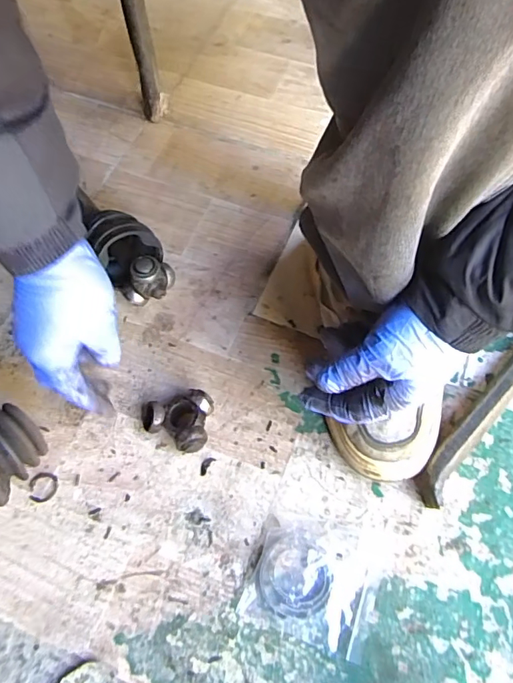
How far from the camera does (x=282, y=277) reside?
0.577 meters

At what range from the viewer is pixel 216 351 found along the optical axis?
535 millimetres

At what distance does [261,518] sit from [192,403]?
126 mm

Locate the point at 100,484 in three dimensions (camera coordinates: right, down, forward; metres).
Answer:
(-0.148, 0.137, 0.475)

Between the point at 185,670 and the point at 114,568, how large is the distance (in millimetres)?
102

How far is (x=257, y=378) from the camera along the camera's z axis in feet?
1.716

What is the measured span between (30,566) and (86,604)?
0.063 meters

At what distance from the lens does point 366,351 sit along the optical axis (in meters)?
0.358

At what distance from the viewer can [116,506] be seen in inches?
18.35

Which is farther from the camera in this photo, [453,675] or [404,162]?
[453,675]

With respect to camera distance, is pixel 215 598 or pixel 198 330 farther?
pixel 198 330

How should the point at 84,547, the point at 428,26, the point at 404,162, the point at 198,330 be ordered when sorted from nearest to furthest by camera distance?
the point at 428,26, the point at 404,162, the point at 84,547, the point at 198,330

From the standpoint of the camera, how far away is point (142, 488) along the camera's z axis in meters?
0.473

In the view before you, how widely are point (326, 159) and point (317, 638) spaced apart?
37.4cm

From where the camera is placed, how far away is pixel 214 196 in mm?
652

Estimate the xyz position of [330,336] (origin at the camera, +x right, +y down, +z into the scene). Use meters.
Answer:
(0.063, -0.004, 0.427)

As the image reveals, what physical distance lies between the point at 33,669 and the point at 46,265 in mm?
330

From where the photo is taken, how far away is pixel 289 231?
610 mm

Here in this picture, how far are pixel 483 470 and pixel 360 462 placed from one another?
0.125m

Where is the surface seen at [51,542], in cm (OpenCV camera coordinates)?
(-18.6, 18.3, 45.2)

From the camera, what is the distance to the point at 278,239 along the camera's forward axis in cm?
60.6

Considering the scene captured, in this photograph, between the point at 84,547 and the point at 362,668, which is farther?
the point at 84,547

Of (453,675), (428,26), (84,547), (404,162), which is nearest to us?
(428,26)
